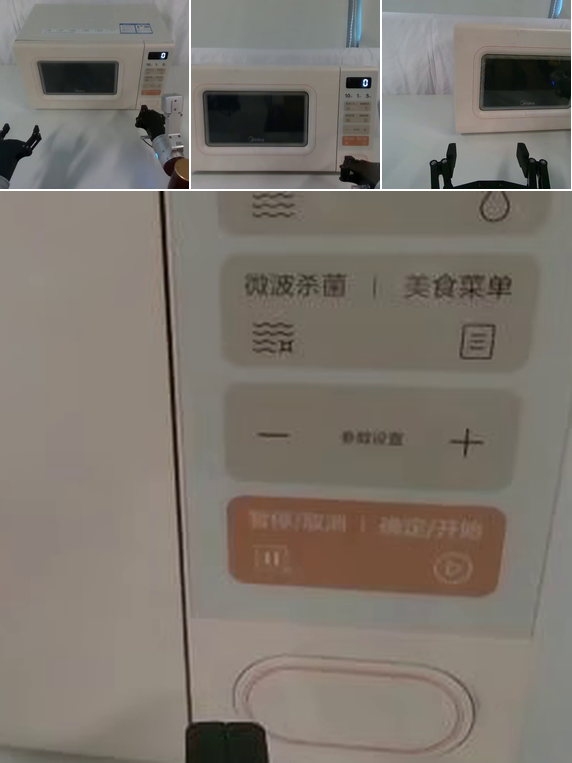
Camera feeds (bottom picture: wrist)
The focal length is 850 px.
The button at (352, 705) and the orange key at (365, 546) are 47 millimeters apart.
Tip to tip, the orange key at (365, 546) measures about 59 millimeters.
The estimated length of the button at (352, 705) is 57 millimeters.
